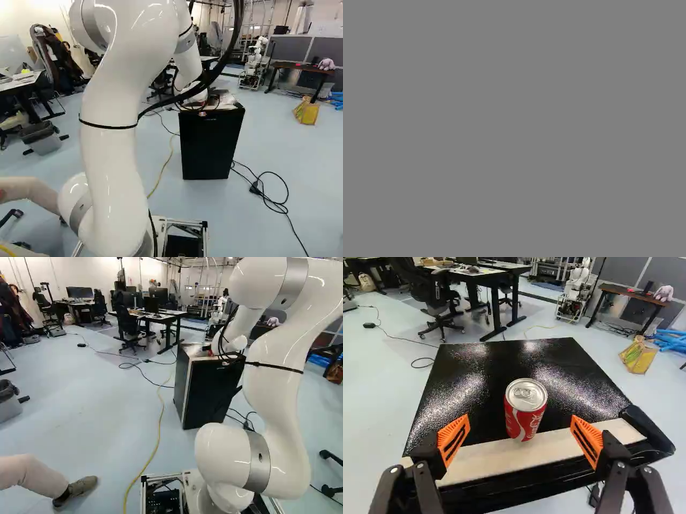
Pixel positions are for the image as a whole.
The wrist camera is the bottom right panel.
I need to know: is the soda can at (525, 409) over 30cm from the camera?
no

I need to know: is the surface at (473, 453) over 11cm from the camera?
yes

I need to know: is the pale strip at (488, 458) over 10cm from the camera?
yes

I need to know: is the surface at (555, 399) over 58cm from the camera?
no

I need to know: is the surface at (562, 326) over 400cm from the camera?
no

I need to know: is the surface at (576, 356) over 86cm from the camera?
no

